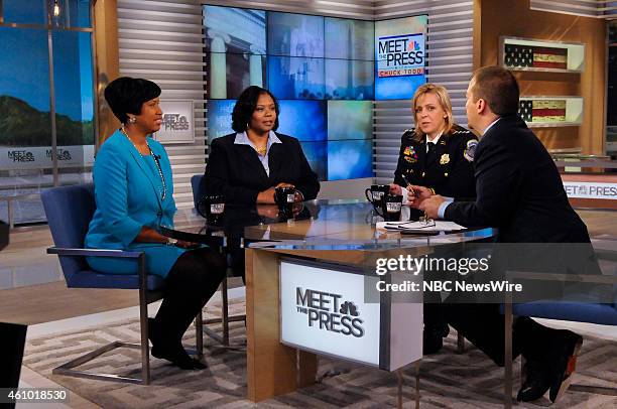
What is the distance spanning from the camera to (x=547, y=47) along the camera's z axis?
955cm

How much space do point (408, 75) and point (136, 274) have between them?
6892mm

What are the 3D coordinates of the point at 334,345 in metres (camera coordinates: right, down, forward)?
(0.10, 0.52, 3.03)

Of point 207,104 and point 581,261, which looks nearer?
point 581,261

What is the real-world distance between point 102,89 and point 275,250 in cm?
520

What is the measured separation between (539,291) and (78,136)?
6205 mm

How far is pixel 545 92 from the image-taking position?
9.59m

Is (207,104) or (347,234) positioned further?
(207,104)

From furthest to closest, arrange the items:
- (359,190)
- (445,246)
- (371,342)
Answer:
(359,190) → (445,246) → (371,342)

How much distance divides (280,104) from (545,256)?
6.75m

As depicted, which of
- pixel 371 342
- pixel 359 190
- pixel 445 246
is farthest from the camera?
pixel 359 190

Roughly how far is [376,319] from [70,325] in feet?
7.75

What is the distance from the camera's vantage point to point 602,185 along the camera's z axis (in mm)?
6957

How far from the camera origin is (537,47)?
9.44m

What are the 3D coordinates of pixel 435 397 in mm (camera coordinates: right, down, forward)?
(505, 770, 3242)

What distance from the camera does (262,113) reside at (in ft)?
13.5

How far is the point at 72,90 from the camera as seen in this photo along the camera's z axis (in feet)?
26.9

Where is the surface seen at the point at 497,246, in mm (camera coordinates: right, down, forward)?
(698, 154, 3000)

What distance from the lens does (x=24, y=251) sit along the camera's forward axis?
259 inches

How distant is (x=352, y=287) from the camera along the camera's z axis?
2922mm

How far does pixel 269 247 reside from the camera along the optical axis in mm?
2855

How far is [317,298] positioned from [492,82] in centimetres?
105

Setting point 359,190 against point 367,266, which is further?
point 359,190
